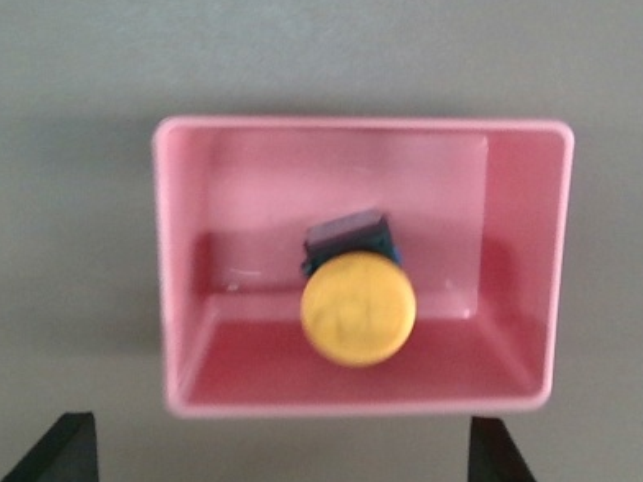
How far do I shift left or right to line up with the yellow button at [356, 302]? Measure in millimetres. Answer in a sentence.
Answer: The side offset from the fingertips to the yellow button at [356, 302] works out to 20 mm right.
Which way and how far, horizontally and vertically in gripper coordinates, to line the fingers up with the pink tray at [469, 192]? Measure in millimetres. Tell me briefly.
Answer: Move 76 mm right and 49 mm up.
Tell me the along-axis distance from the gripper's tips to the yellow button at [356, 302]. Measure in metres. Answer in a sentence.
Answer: The fingertips would draw even with the yellow button at [356, 302] after a forward move of 0.053 m.
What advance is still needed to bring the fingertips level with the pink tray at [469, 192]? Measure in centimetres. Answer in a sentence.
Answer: The approach-axis offset between the TCP and the pink tray at [469, 192] is 13.5 cm.
